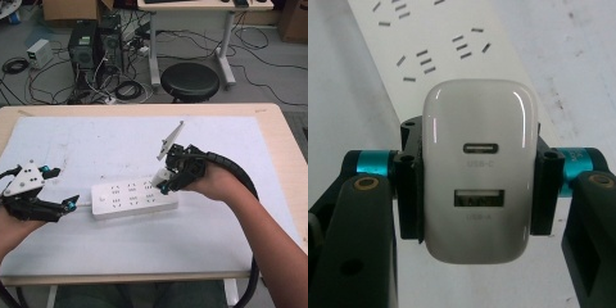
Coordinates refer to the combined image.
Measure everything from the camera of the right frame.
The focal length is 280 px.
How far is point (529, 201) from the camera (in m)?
0.090
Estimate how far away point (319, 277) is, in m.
0.047
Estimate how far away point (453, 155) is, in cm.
8.8
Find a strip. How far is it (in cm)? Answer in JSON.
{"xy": [430, 51], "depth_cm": 17.9}
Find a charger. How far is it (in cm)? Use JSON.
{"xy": [480, 169], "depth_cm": 8.8}
